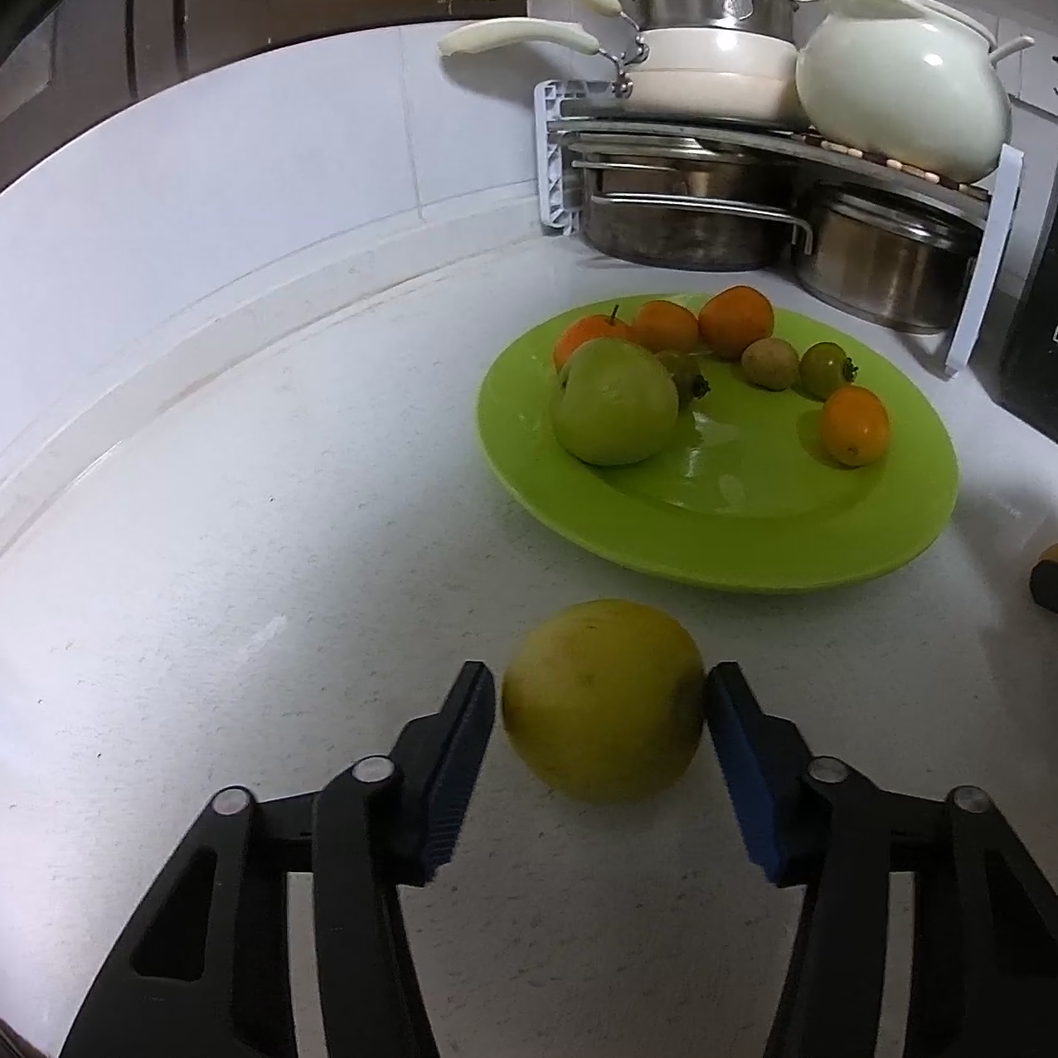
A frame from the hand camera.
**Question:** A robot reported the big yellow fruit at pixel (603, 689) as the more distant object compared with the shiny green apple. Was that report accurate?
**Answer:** no

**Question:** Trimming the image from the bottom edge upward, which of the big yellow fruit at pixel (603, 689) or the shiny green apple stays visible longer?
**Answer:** the shiny green apple

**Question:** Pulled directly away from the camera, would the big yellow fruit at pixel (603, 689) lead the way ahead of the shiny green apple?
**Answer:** no

